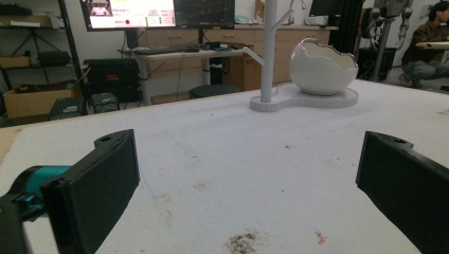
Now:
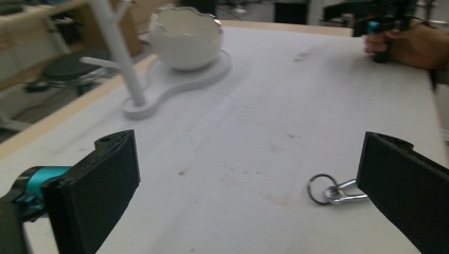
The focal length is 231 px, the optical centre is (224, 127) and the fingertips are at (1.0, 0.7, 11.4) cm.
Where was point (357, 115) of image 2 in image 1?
out of view
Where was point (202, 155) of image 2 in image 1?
[311, 142]
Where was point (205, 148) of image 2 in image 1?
[315, 140]
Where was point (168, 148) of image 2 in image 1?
[280, 131]
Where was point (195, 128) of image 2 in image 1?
[308, 127]
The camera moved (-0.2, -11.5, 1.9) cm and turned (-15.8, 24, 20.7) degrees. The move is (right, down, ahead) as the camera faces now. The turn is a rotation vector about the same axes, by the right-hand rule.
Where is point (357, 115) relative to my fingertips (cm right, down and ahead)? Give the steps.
Match in image 1: out of view, so can't triangulate
Estimated depth ≈ 31.6 cm
Right of the camera = (x − centre x) × depth ÷ focal length = (357 − 224) × 31.6 ÷ 231 = 18.2 cm
Down from the camera = (y − centre y) × depth ÷ focal length = (115 − 127) × 31.6 ÷ 231 = -1.6 cm
Offset = (right, down, depth) − fingertips = (18.2, -1.6, 31.6) − (1.0, 0.7, 11.4) = (17.2, -2.3, 20.2) cm
Between the fingers? no
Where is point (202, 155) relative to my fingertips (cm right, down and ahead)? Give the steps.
Match in image 1: (311, 142)
Lens distortion: small
Without the rotation = (311, 142) rotated by (15.8, -24, -20.7) degrees = (201, 65)
Disparity in y = 65 − 155 = -90 px
Pixels from centre = 65 − 127 = -62 px
Depth = (focal length × move down − pixels from centre × move ahead) ÷ disparity = (231 × (-11.5) − (-62) × 1.9) ÷ (-90) = (-2656.5 − (-117.8)) ÷ (-90) = -2538.7 ÷ (-90) = 28.2 cm
Right of the camera = (x − centre x) × depth ÷ focal length = (202 − 224) × 28.2 ÷ 231 = -2.7 cm
Down from the camera = (y − centre y) × depth ÷ focal length = (155 − 127) × 28.2 ÷ 231 = 3.4 cm
Offset = (right, down, depth) − fingertips = (-2.7, 3.4, 28.2) − (1.0, 0.7, 11.4) = (-3.7, 2.7, 16.8) cm
Between the fingers? no
